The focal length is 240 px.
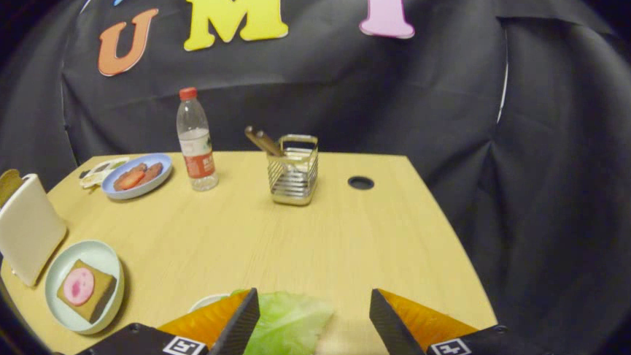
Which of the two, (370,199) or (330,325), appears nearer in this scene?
(330,325)

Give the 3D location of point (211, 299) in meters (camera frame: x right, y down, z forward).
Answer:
(-0.124, 0.162, 0.219)

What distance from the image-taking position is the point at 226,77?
0.644 metres

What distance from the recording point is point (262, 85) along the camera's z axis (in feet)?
2.159

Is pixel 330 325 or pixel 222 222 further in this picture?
pixel 222 222

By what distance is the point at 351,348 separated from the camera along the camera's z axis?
0.587 feet

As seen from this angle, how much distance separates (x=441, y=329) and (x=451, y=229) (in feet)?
1.052

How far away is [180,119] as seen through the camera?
37.8 centimetres

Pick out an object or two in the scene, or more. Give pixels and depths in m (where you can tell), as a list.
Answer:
- wire cutlery holder [293,170]
- cream toaster [26,229]
- plastic water bottle [195,141]
- browned bread slice [7,185]
- pale round plate [98,258]
- light green lettuce leaf [284,338]: 0.177 m

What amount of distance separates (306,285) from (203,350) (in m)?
0.221

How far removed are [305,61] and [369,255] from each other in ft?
2.014

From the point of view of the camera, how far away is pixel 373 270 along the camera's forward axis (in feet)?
0.935

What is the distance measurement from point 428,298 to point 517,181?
0.541 metres

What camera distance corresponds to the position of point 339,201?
435mm

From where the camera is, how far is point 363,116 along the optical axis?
0.704m

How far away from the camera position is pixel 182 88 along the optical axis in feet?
2.145

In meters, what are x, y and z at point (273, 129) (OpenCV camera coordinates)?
(-0.133, -0.176, 0.731)

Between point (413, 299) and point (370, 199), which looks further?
point (370, 199)
